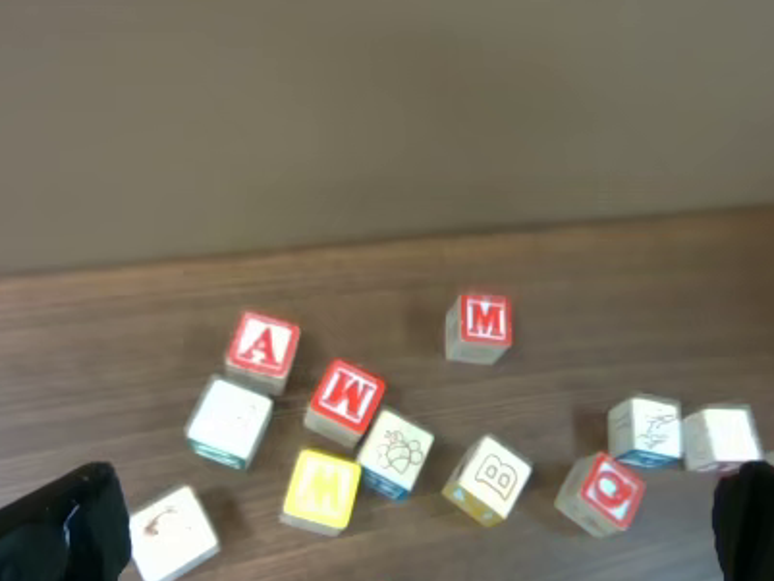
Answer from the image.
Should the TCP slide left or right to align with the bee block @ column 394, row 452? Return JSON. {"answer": "left"}
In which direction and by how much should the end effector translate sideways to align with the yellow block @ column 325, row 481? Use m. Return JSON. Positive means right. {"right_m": -0.050}
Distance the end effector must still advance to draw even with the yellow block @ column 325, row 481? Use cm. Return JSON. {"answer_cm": 14.7}
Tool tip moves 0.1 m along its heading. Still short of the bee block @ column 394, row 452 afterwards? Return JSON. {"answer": true}
